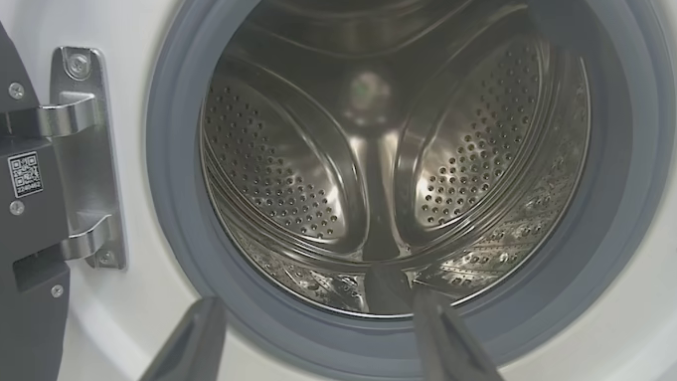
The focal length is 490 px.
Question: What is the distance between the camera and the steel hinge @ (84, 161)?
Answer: Close to 0.294 meters.

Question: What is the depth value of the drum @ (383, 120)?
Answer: The camera is 0.656 meters from the drum @ (383, 120).

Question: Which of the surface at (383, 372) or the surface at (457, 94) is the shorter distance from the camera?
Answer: the surface at (383, 372)

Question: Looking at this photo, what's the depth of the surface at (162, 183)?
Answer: 0.307 meters.

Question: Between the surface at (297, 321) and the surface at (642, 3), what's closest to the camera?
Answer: Going with the surface at (642, 3).

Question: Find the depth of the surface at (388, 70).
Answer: The camera is 0.634 meters from the surface at (388, 70).

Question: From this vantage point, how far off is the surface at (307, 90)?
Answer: The camera is 0.643 meters from the surface at (307, 90).

